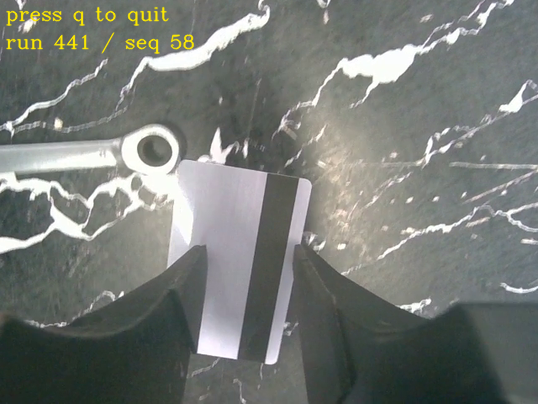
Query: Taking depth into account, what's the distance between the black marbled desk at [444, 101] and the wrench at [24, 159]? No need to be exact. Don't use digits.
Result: seventeen centimetres
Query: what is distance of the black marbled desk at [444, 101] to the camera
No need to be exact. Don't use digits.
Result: fourteen centimetres
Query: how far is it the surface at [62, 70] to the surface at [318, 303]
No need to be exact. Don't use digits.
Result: thirteen centimetres
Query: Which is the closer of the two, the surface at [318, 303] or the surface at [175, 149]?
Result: the surface at [318, 303]
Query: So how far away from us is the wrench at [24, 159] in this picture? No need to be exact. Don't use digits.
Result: fourteen centimetres
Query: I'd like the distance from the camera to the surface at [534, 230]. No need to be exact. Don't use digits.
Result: fifteen centimetres
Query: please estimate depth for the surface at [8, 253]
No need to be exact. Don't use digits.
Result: fifteen centimetres
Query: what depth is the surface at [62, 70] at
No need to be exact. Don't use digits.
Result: fourteen centimetres
